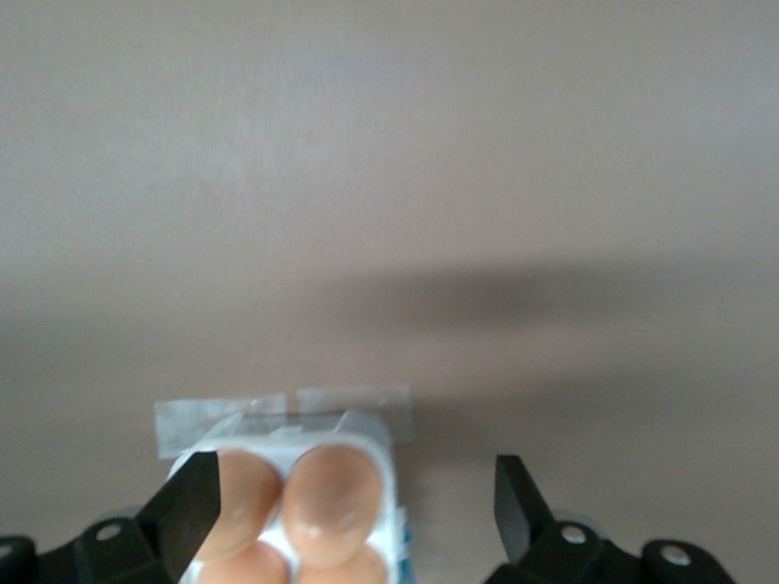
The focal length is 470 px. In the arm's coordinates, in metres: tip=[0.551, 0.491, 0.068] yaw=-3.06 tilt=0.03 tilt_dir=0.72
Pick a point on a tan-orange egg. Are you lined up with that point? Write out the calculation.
Tan-orange egg: pixel (258, 565)
Where the gripper would land: (373, 391)
Gap right in the image ≈ -0.051 m
Gap up in the image ≈ -0.066 m
Image right, in the arm's axes = (cos(yaw), sin(yaw)) = (cos(-3.06), sin(-3.06)) = (-0.997, -0.082)
Image up, in the arm's axes = (-sin(yaw), cos(yaw)) = (0.082, -0.997)
Move = gap right × image right + gap up × image up = -0.051 × (-0.997, -0.082) + (-0.066) × (0.082, -0.997) = (0.045, 0.070) m
Goal = tip + move = (0.551, 0.491) + (0.045, 0.070) = (0.596, 0.561) m
Length of the move = √(0.045² + 0.070²) = 0.083 m
Lined up (within 0.02 m)? 0.083 ≥ 0.02, so no
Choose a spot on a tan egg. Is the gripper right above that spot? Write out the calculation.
Tan egg: pixel (331, 499)
Where the gripper would land: (373, 391)
Gap right in the image ≈ -0.015 m
Gap up in the image ≈ -0.029 m
Image right, in the arm's axes = (cos(yaw), sin(yaw)) = (cos(-3.06), sin(-3.06)) = (-0.997, -0.082)
Image up, in the arm's axes = (-sin(yaw), cos(yaw)) = (0.082, -0.997)
Move = gap right × image right + gap up × image up = -0.015 × (-0.997, -0.082) + (-0.029) × (0.082, -0.997) = (0.013, 0.030) m
Goal = tip + move = (0.551, 0.491) + (0.013, 0.030) = (0.564, 0.521) m
Length of the move = √(0.013² + 0.030²) = 0.033 m
Lined up (within 0.02 m)? 0.033 ≥ 0.02, so no
